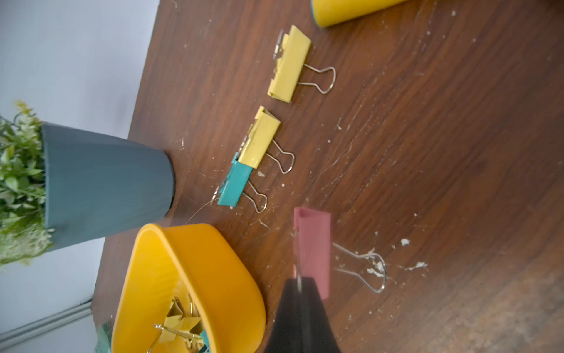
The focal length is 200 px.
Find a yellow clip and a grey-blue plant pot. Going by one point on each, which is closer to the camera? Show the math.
Yellow clip: pixel (263, 129), depth ≈ 18.4 cm
Grey-blue plant pot: pixel (108, 177), depth ≈ 22.4 cm
Depths: 18.4 < 22.4
Closer to the camera: yellow clip
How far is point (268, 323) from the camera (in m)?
0.20
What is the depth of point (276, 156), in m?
0.19
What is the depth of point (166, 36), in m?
0.33
